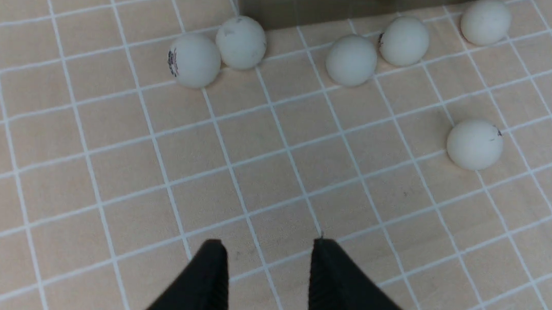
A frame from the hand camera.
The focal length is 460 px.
How far away from the viewer does the surface at (184, 16) sit?
385 millimetres.

What's the as-the-crow-flies distance from the surface at (434, 52) to the surface at (132, 0)?
264 millimetres.

Given the surface at (50, 72) and the surface at (434, 52), return the one closer to the camera.
The surface at (50, 72).

Depth of the surface at (173, 34) from the viewer?
377 millimetres.

What's the range from the camera to the surface at (302, 64)?
390 millimetres.

